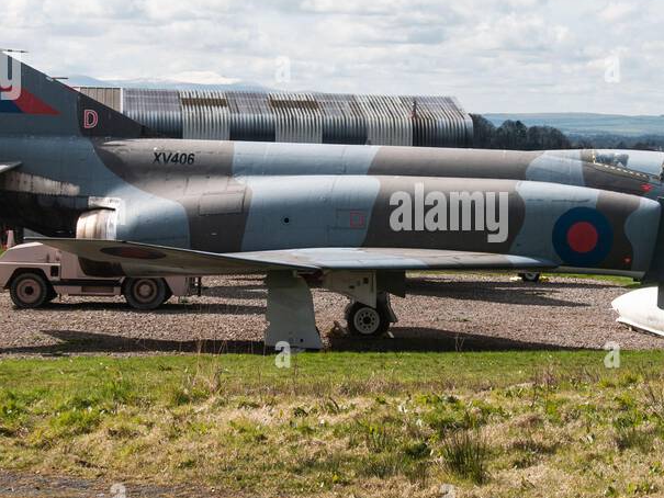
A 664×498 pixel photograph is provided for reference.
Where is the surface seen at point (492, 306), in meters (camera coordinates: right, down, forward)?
(3.42, 1.23, 28.50)

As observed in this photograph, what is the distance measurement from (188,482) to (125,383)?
3.73 m

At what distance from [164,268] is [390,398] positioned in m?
8.23

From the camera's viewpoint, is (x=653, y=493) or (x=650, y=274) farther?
(x=650, y=274)

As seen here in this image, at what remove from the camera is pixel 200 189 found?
24.3 meters

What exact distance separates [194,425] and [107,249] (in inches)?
313

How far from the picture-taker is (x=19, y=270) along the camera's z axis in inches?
1058

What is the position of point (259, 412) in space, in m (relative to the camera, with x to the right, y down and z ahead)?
(-0.81, 1.85, 15.22)

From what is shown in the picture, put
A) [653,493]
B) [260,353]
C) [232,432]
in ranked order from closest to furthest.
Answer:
[653,493], [232,432], [260,353]

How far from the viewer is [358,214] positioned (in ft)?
76.1

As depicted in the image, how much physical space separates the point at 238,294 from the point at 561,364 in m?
12.5

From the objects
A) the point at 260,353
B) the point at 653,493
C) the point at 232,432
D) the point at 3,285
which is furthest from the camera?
the point at 3,285

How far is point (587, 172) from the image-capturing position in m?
23.4

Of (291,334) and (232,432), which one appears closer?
(232,432)

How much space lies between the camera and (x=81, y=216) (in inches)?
985

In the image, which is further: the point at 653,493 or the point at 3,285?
the point at 3,285

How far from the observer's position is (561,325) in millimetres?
25280

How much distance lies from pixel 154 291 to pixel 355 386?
1156 centimetres

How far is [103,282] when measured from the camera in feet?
88.3

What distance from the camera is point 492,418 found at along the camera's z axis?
14.6 metres

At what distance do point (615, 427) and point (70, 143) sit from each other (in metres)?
14.4

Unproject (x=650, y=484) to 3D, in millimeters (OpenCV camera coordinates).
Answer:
(2959, 2195, 12295)

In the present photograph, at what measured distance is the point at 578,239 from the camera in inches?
893
